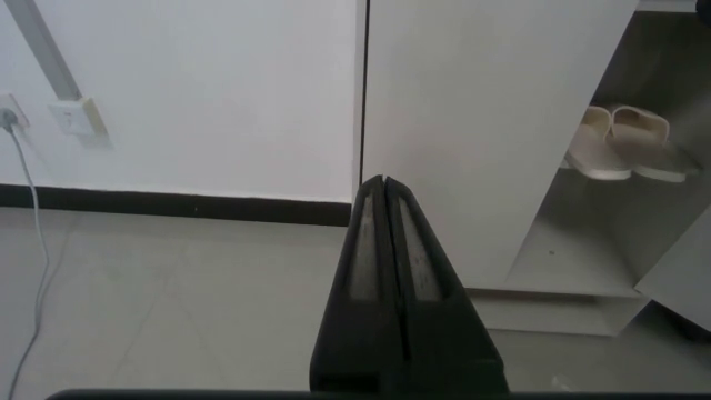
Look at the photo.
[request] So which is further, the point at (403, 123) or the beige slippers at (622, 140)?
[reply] The beige slippers at (622, 140), by depth.
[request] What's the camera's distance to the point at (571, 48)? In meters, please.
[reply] Looks like 0.318 meters.
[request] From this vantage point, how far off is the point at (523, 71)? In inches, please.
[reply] The camera is 13.1 inches from the point at (523, 71).
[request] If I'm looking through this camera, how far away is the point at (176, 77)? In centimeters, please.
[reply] Its depth is about 60.3 centimeters.
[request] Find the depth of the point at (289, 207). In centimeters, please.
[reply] Roughly 76.0 centimeters.
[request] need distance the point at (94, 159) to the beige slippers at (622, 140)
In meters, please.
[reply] It comes to 0.907 meters.
